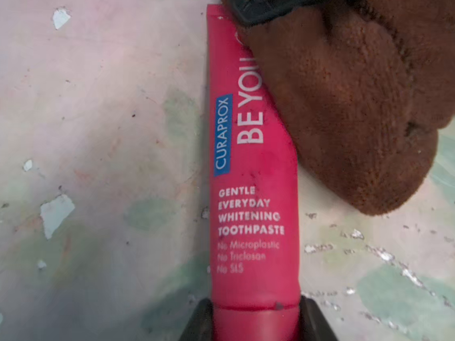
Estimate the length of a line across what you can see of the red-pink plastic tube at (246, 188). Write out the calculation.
True size ≈ 3.2 cm
Opposite edges: (210, 189), (297, 188)
Size in the image = √((297 − 210)² + (189 − 188)²) = 87 px
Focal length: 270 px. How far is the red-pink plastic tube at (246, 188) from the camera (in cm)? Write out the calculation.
Distance from the camera = focal length × true size / size in the image = 270 × 3.2 / 87 = 9.9 cm
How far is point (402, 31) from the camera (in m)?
0.088
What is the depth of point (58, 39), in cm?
13.2
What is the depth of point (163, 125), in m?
0.120
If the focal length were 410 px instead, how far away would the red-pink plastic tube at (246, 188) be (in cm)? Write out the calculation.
Distance from the camera = focal length × true size / size in the image = 410 × 3.2 / 87 = 15.1 cm
